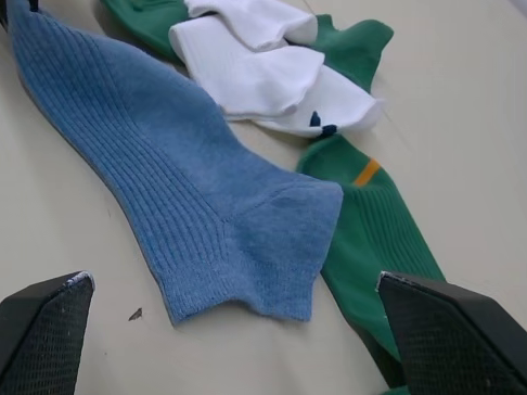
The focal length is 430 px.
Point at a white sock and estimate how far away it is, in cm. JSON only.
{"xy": [264, 85], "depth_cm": 24.6}
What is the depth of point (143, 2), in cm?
25.3
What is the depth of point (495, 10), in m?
0.499
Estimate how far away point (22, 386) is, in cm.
6.5
